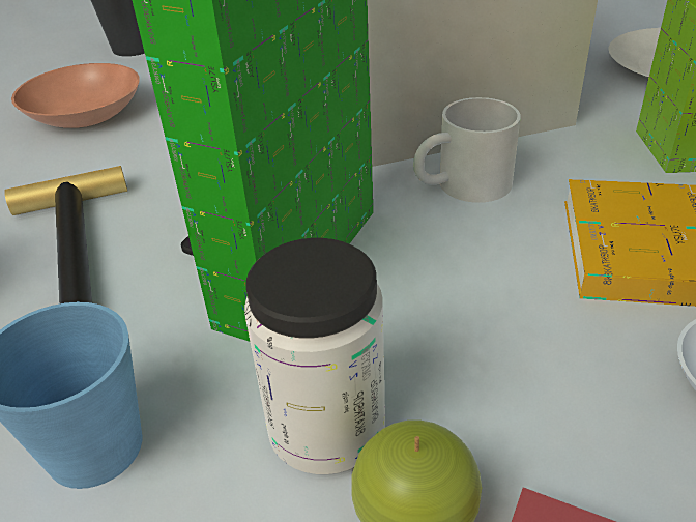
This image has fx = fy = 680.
**Question:** Calculate the distance from the mug @ x=473, y=152 to the cup @ x=57, y=371. Give it in inches. Return JSON.
**Answer:** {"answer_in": 15.6}

**Question:** Check whether the cup @ x=57, y=371 lies at a greater depth than the mug @ x=473, y=152. Return JSON.
**Answer:** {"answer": false}

**Question:** depth from camera for point x=84, y=200
Give it in inches. Return JSON.
**Answer:** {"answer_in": 27.3}

**Question:** For this image, determine the depth of point x=559, y=465. Give it in inches. Return JSON.
**Answer:** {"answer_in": 16.9}

